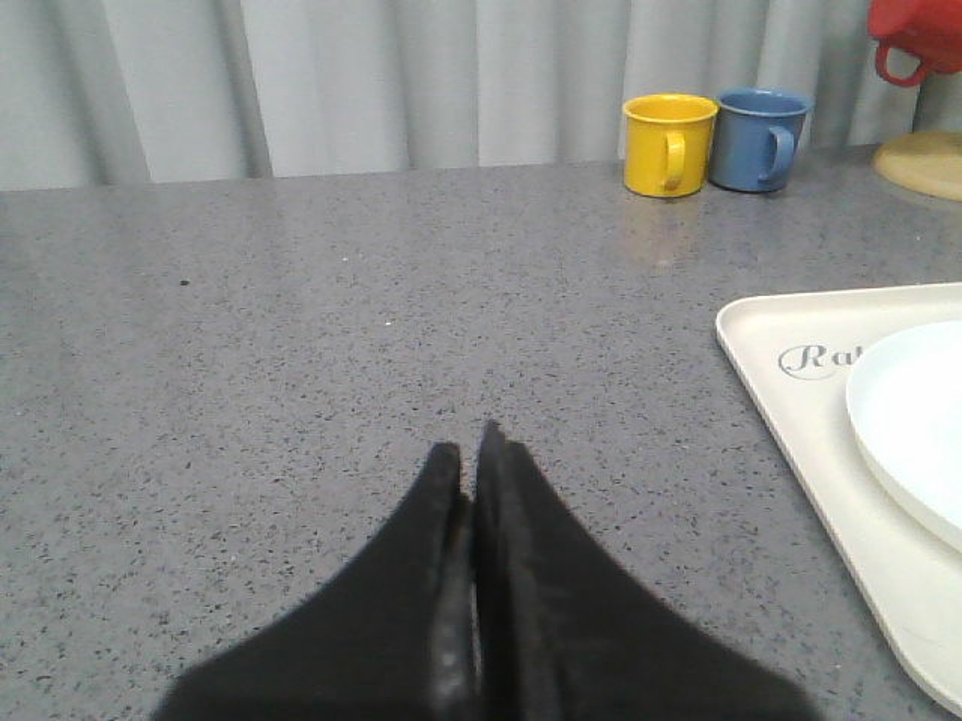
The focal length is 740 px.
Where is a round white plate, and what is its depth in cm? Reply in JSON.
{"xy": [904, 391], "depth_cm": 37.5}
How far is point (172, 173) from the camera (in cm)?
70.0
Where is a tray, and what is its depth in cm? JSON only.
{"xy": [792, 346], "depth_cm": 42.3}
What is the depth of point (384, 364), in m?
0.431
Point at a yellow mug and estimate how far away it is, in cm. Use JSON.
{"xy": [672, 123], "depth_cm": 58.2}
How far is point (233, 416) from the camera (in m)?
0.395
